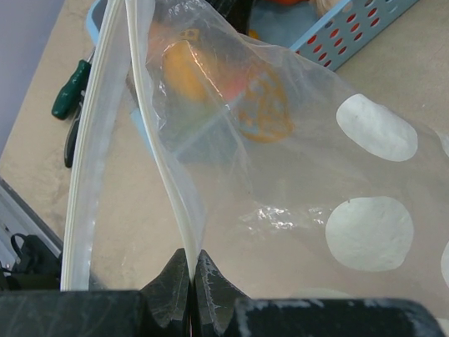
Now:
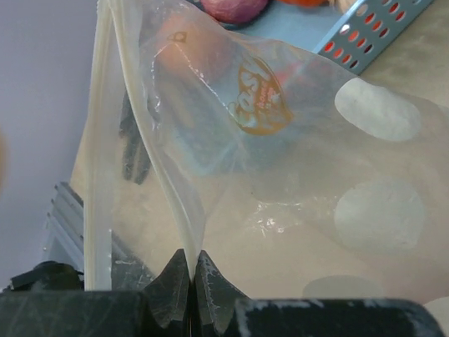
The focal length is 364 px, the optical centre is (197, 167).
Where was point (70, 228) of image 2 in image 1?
out of view
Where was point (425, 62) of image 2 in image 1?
[391, 69]
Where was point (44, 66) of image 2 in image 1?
out of view
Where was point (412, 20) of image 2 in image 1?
[382, 29]
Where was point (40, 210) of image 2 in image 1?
out of view
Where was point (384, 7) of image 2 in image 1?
[365, 10]
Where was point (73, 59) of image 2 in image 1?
[14, 31]
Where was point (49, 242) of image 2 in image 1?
out of view
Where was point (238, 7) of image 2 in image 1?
out of view
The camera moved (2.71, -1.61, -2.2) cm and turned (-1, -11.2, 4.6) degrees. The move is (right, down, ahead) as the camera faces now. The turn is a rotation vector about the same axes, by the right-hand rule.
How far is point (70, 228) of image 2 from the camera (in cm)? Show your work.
In image 1: out of view, so can't triangulate
Depth by eye ~ 64.2 cm
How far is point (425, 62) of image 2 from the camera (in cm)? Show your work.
In image 1: (391, 69)
Lens distortion: small
With the camera's turn undone = (391, 69) rotated by (1, 11.2, -4.6) degrees = (485, 28)
Disparity in x = 485 - 425 = 60 px
Pixels from centre = 485 - 197 = 288 px
Depth = (focal length * move right - pixels from centre * move ahead) / disparity = (364 * 2.71 - 288 * (-2.2)) / 60 = (986.44 - (-633.6)) / 60 = 1620.04 / 60 = 27.0 cm
